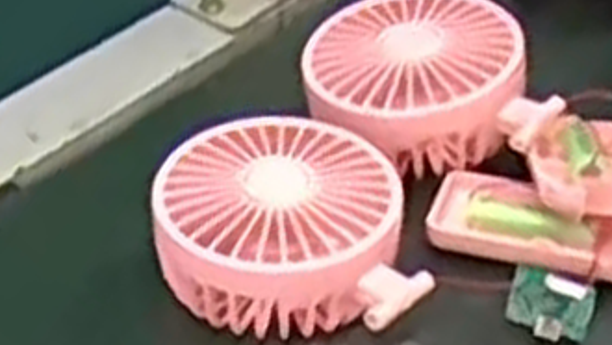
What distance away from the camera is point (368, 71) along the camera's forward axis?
582mm

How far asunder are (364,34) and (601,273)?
13.6cm

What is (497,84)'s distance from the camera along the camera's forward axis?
574 mm

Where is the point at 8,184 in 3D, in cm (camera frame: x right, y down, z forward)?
(-11.6, 0.5, 57.6)

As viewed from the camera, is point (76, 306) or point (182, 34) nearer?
point (76, 306)

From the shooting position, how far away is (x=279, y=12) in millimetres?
675

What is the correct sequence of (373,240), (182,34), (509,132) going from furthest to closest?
(182,34)
(509,132)
(373,240)

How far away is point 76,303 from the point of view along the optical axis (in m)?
0.520

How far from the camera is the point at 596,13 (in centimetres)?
67.5

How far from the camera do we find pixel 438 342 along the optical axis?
0.519 metres

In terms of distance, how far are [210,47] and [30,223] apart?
0.442ft

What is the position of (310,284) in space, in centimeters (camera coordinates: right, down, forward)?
(0.2, 3.9, 50.8)

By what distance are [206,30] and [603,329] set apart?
23.0 cm

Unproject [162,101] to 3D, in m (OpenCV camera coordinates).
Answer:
(-0.061, -0.030, 0.627)

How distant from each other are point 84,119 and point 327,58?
102mm

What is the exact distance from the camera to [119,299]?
0.523 meters

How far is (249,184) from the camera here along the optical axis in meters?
0.520

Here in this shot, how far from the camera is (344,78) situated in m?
0.582

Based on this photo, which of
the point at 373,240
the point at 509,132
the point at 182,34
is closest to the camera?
the point at 373,240

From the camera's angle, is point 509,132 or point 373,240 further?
point 509,132

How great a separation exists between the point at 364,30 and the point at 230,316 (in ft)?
0.475

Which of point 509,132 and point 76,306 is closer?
point 76,306

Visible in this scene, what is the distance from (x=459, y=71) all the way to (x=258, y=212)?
0.116 metres
